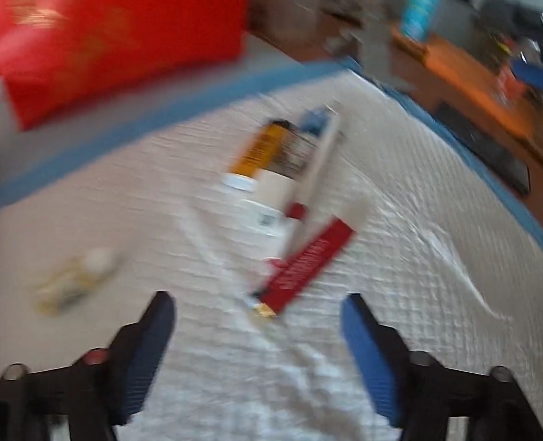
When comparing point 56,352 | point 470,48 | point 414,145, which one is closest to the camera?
point 56,352

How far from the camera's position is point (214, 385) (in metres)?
0.135

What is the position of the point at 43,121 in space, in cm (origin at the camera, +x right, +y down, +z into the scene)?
(-22.6, -10.2, 22.9)

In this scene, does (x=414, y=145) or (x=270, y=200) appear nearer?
(x=270, y=200)

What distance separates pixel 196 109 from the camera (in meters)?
0.257

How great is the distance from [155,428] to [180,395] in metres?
0.023

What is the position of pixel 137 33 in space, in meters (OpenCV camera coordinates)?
(-0.112, -0.161, 0.204)

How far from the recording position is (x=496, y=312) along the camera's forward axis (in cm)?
18.0

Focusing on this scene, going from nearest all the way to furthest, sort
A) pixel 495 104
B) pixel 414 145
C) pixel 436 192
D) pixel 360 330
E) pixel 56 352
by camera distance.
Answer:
1. pixel 360 330
2. pixel 56 352
3. pixel 436 192
4. pixel 414 145
5. pixel 495 104

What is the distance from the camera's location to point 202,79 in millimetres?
290

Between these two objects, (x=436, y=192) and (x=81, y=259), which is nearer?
(x=81, y=259)

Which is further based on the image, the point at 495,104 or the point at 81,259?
the point at 495,104

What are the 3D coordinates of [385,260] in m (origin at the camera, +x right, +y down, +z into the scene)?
(0.076, 0.027, 0.193)

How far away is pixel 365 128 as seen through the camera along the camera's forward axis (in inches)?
10.92

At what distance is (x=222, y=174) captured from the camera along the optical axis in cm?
21.6

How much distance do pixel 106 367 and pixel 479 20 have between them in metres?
2.819

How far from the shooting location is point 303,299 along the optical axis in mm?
170

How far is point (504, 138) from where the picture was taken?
0.348 metres

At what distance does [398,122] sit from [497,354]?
0.246 m

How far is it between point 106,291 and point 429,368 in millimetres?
163

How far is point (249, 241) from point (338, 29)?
0.465 meters

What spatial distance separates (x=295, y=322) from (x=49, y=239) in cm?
16.7

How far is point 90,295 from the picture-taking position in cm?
14.9
